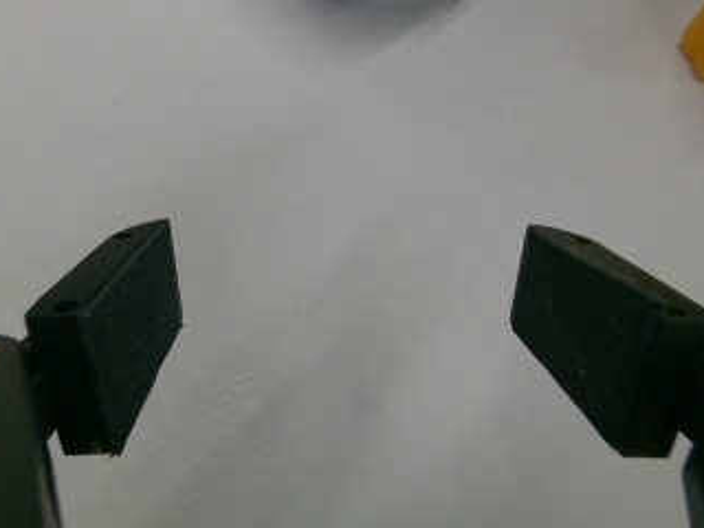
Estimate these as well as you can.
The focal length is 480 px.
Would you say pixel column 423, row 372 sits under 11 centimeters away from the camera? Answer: No.
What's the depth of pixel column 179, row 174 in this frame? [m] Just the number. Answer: 0.202
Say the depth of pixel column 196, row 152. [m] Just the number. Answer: 0.207
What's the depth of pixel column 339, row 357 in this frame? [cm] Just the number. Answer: 17.2
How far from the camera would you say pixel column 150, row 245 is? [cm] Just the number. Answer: 9.0
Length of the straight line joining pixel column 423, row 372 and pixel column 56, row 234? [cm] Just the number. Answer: 15.6
